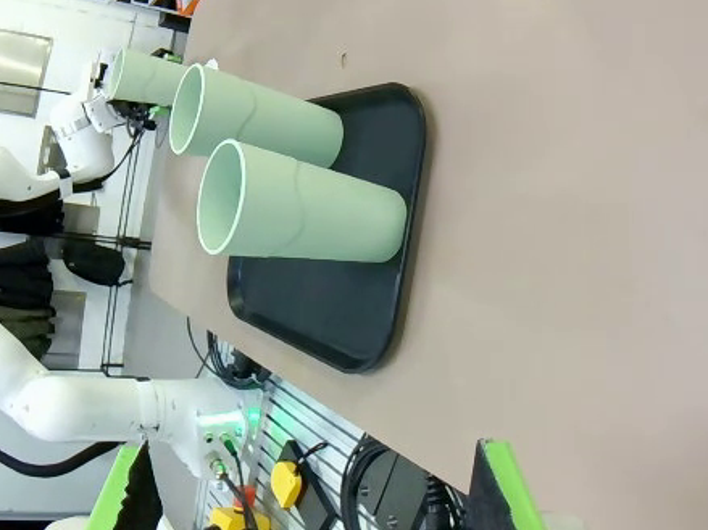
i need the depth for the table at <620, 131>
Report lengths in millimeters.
337mm
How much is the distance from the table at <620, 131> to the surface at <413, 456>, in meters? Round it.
0.29m
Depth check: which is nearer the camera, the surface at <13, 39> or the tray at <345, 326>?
the tray at <345, 326>
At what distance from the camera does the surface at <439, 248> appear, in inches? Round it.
18in
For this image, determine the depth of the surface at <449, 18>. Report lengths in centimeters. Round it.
48cm
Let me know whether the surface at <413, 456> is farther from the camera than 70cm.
no
